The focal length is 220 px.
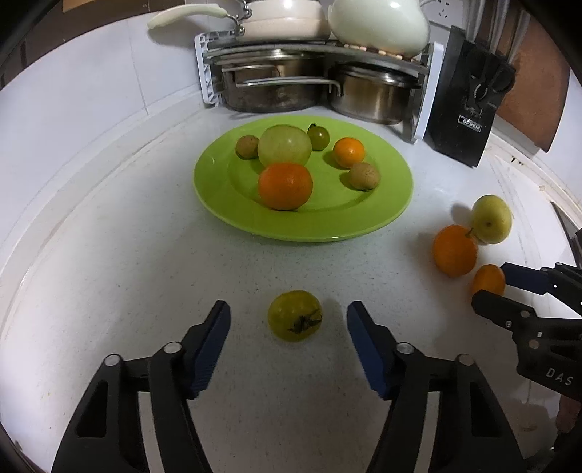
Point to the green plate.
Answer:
(386, 215)

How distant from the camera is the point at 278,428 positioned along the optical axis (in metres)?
0.092

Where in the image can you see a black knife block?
[469, 109]

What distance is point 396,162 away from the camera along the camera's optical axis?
8.22 inches

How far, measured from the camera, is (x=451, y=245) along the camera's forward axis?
0.130 metres

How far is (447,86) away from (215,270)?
38.4 centimetres

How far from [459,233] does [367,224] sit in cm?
7.4

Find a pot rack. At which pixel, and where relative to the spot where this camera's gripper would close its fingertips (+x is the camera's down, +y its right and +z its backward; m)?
(429, 91), offset (-0.236, 0.183, -0.063)

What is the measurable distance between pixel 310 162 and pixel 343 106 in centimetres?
18.8

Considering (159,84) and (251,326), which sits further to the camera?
(159,84)

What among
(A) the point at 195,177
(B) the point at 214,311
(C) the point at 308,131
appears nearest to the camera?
(B) the point at 214,311

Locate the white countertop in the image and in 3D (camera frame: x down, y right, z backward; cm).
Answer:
(109, 273), at (2.4, -15.9, -15.1)

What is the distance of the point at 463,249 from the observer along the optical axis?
0.124 meters

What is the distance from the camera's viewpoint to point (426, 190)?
21.0 cm

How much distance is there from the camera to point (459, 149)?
0.807 feet

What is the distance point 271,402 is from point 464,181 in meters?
0.333

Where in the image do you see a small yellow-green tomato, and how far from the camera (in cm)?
(295,316), 10.8 cm

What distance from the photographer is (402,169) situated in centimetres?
20.0

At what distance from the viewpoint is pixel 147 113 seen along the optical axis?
0.276 metres

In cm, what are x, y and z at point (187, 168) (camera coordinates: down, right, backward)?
(-9.4, -12.1, -23.7)

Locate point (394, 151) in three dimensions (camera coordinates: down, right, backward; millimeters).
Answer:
(-109, 121, -219)

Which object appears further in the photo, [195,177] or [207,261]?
[195,177]
